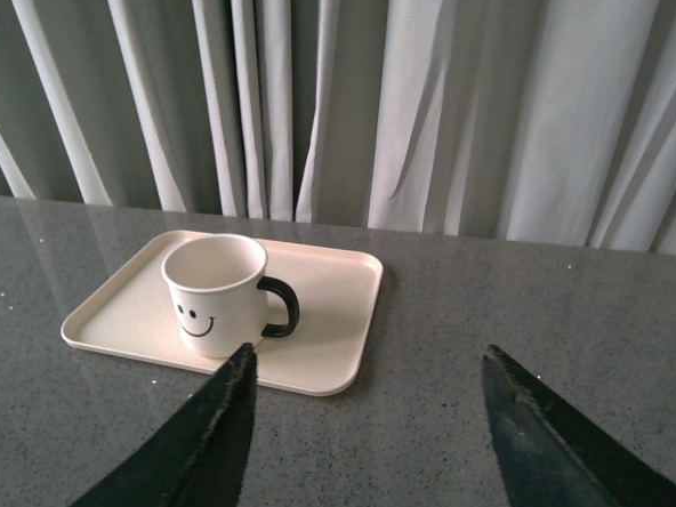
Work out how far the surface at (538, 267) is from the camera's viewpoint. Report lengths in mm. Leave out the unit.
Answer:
574
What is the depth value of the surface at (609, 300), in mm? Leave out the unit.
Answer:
517
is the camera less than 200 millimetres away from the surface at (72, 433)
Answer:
no
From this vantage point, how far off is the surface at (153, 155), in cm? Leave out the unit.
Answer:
65.7
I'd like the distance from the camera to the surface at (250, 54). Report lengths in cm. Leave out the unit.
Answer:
54.3
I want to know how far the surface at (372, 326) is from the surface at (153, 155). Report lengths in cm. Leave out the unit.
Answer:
41.5
